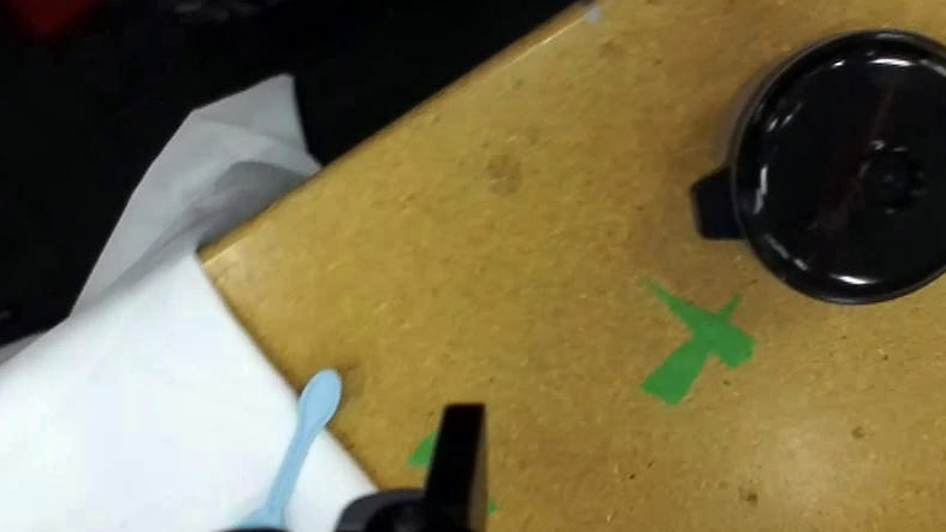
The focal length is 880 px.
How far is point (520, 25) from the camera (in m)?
1.17
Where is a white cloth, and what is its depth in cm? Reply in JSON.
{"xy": [29, 498], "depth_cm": 51.3}
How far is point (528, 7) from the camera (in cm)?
116.9
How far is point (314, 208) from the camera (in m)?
0.47
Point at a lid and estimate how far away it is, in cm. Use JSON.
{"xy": [869, 141], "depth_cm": 39.1}
